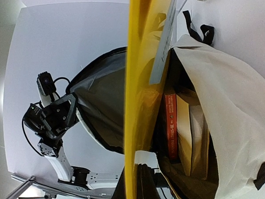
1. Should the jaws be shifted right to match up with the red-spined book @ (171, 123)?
Yep.
